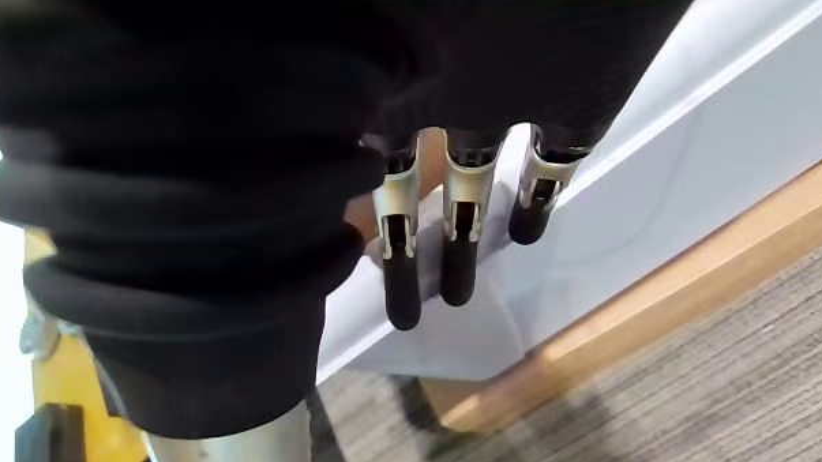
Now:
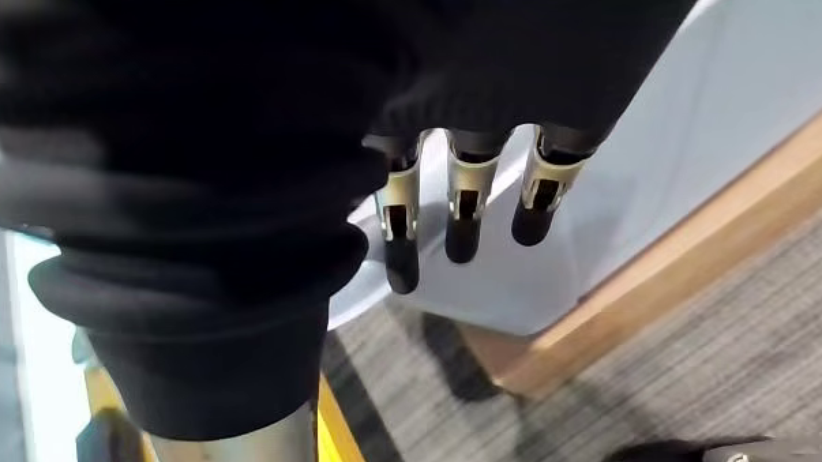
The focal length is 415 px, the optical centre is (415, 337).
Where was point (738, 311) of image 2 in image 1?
[679, 370]
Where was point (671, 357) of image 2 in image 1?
[614, 407]
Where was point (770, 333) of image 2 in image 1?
[707, 394]
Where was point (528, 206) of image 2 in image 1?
on the gripper
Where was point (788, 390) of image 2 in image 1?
[717, 451]
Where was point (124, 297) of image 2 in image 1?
on the gripper
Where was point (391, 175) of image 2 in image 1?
on the gripper
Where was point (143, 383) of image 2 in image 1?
on the gripper
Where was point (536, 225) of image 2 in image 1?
on the gripper
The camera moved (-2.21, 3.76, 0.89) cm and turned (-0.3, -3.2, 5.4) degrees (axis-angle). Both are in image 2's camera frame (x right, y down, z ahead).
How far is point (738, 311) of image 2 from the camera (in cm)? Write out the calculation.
Same point in image 1: (679, 370)
Lens distortion: small
With the camera's turn undone = (679, 370) rotated by (0.3, 3.2, -5.4) degrees = (715, 342)
Disparity in y = 342 - 311 = 31 px
Pixels from centre = 342 - 337 = 5 px
Depth = (focal length * move down - pixels from centre * move ahead) / disparity = (415 * 3.76 - 5 * 0.89) / 31 = (1560.4 - 4.45) / 31 = 1555.95 / 31 = 50.2 cm
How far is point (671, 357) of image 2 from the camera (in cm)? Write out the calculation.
Same point in image 1: (614, 407)
Lens distortion: small
With the camera's turn undone = (614, 407) rotated by (0.3, 3.2, -5.4) degrees = (649, 386)
Disparity in y = 386 - 357 = 29 px
Pixels from centre = 386 - 337 = 49 px
Depth = (focal length * move down - pixels from centre * move ahead) / disparity = (415 * 3.76 - 49 * 0.89) / 29 = (1560.4 - 43.61) / 29 = 1516.79 / 29 = 52.3 cm
